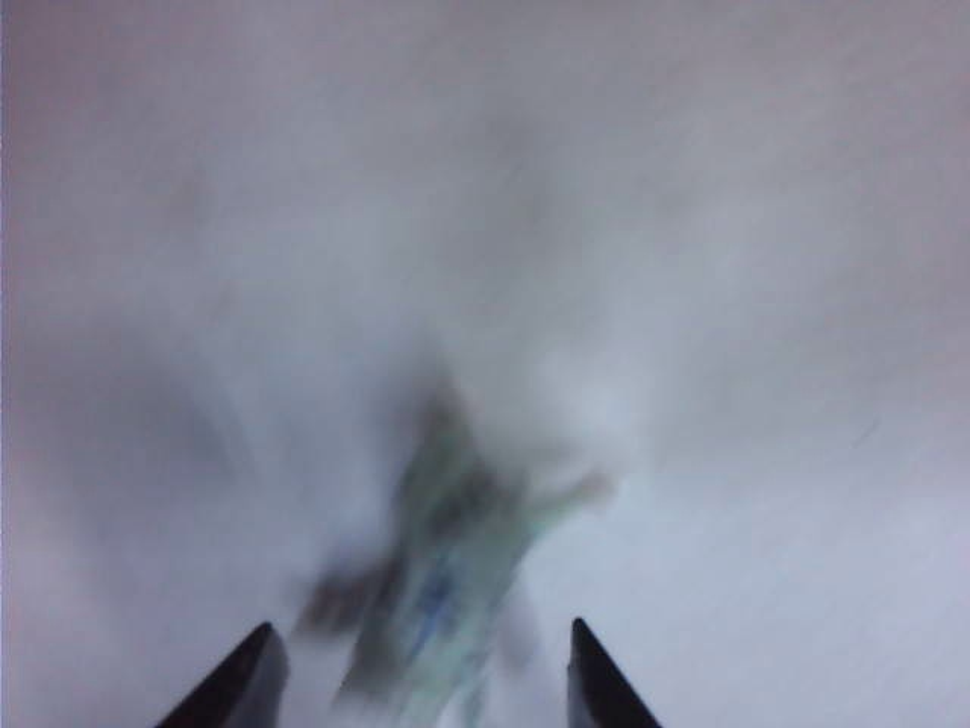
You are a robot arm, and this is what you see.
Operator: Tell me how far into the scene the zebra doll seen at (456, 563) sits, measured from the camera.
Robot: 0.131 meters.
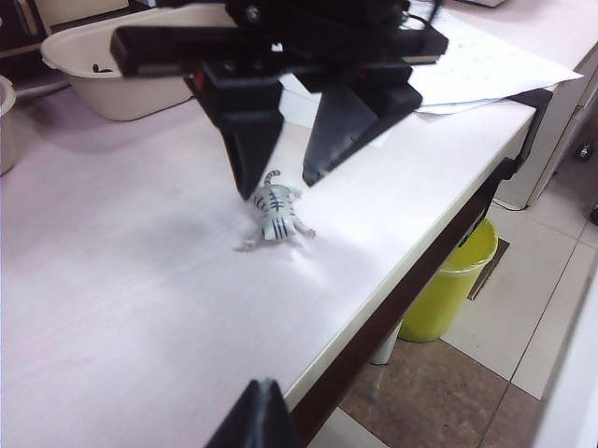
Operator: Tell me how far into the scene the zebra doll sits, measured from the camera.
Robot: 0.257 meters.
